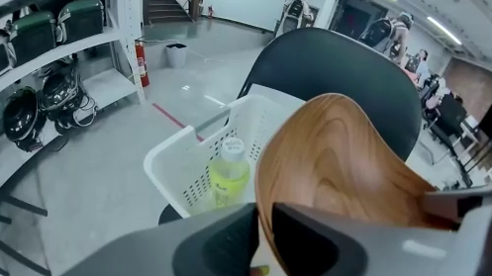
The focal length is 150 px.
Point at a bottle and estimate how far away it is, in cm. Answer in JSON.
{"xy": [230, 170], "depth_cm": 19.8}
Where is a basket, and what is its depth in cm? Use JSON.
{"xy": [176, 165], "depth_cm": 20.0}
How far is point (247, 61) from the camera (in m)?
2.257
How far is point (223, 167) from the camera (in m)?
0.199
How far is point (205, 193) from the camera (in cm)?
31.9
